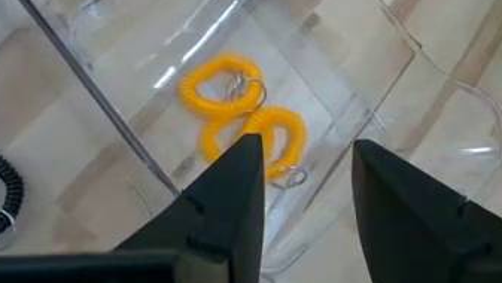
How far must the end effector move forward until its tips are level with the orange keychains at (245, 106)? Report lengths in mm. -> For the fingertips to be even with the orange keychains at (245, 106), the arm must advance 215 millimeters.
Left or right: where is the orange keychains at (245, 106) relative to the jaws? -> To reach the orange keychains at (245, 106), the hand has to go left.
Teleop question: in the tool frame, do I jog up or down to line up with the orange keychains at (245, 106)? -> To aim directly at the orange keychains at (245, 106), the end effector must shift, in its own frame, down.
